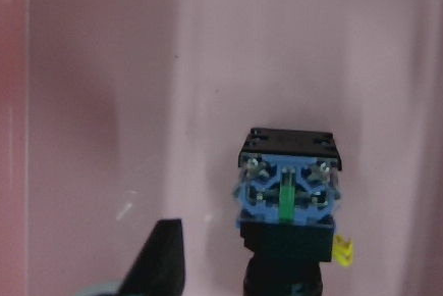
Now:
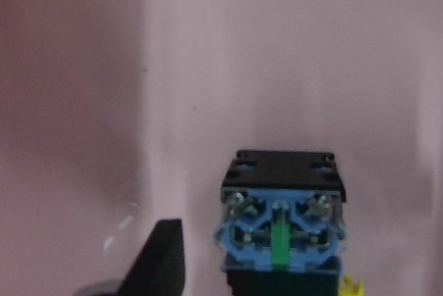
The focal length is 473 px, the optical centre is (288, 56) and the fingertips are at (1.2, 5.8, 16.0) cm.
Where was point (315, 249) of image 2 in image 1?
[315, 207]
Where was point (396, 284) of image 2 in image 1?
[380, 247]
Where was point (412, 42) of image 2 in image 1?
[403, 42]
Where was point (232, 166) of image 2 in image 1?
[248, 139]
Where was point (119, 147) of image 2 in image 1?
[149, 123]
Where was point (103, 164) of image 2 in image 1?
[133, 139]
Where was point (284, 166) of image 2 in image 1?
[292, 140]
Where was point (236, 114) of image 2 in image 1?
[252, 97]
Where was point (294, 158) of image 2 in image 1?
[300, 135]
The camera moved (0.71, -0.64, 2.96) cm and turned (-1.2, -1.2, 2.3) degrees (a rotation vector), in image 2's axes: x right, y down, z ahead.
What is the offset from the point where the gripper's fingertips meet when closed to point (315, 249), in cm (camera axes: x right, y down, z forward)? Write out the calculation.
In image 1: (315, 207)
Lens distortion: small
Corrected for the turn = (315, 207) rotated by (1.2, 1.2, -2.3) degrees = (331, 195)
Shift in y = 195 - 249 = -54 px
Pixels from centre = 195 - 56 = 139 px
Depth = (focal length * move down - pixels from centre * move ahead) / shift = (473 * (-0.64) - 139 * 2.96) / (-54) = (-302.72 - 411.44) / (-54) = -714.16 / (-54) = 13.2 cm
Right of the camera = (x - centre x) * depth / focal length = (315 - 288) * 13.2 / 473 = 0.8 cm
Down from the camera = (y - centre y) * depth / focal length = (249 - 56) * 13.2 / 473 = 5.4 cm
Offset = (right, down, depth) - fingertips = (0.8, 5.4, 13.2) - (1.2, 5.8, 16.0) = (-0.4, -0.4, -2.8) cm
If I closed now, would that point be between the fingertips? maybe
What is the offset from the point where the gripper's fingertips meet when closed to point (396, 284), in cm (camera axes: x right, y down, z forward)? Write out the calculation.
In image 1: (380, 247)
Lens distortion: small
Corrected for the turn = (380, 247) rotated by (1.2, 1.2, -2.3) degrees = (397, 232)
Shift in y = 232 - 284 = -52 px
Pixels from centre = 232 - 56 = 176 px
Depth = (focal length * move down - pixels from centre * move ahead) / shift = (473 * (-0.64) - 176 * 2.96) / (-52) = (-302.72 - 520.96) / (-52) = -823.68 / (-52) = 15.8 cm
Right of the camera = (x - centre x) * depth / focal length = (396 - 288) * 15.8 / 473 = 3.6 cm
Down from the camera = (y - centre y) * depth / focal length = (284 - 56) * 15.8 / 473 = 7.6 cm
Offset = (right, down, depth) - fingertips = (3.6, 7.6, 15.8) - (1.2, 5.8, 16.0) = (2.4, 1.8, -0.2) cm
If I closed now, would that point be between the fingertips? no
